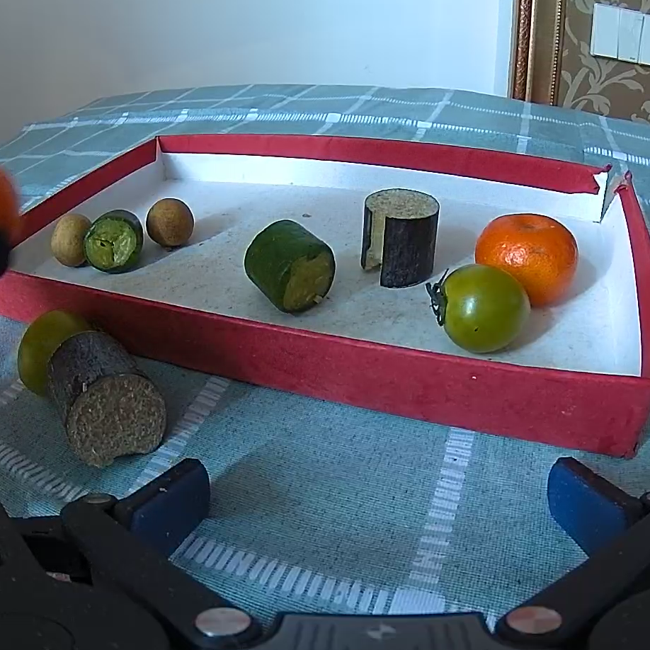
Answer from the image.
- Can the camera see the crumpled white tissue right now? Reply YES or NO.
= NO
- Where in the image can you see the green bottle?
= can't see any green bottle
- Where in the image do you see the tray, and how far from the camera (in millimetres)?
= (384, 377), 162 millimeters
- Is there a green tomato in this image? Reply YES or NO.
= YES
